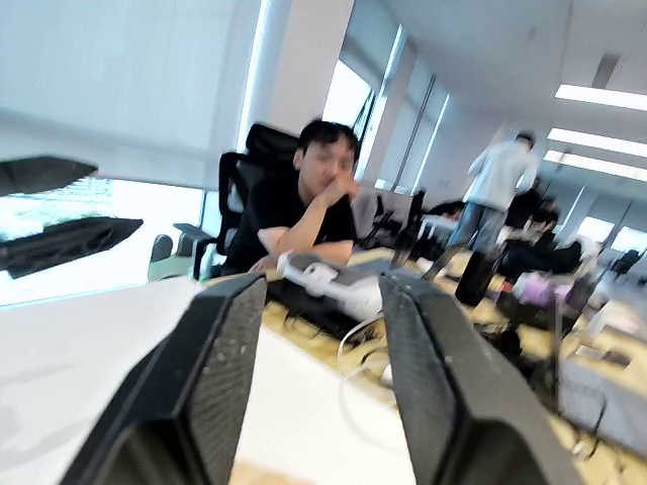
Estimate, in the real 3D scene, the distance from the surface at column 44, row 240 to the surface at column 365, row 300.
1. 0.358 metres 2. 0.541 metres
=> 2
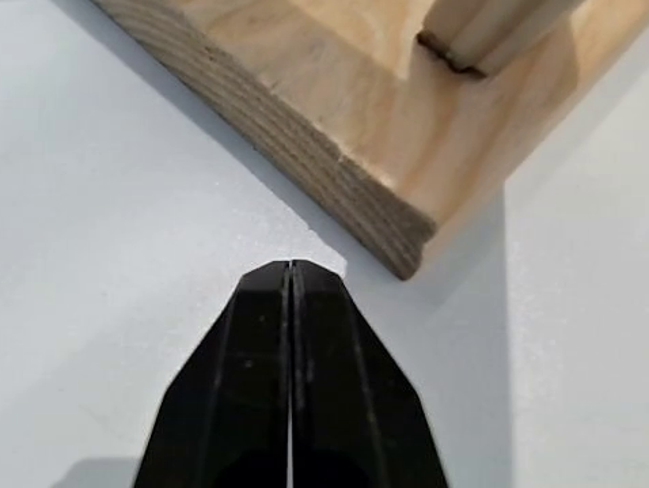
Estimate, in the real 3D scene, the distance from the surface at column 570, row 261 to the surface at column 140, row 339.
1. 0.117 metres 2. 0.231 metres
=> 1
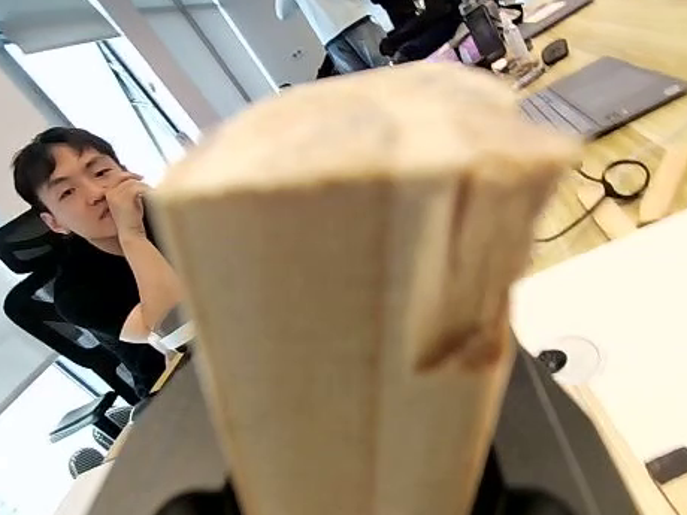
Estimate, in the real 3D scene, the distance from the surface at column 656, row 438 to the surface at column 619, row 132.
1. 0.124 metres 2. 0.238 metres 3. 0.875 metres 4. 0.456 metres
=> 4
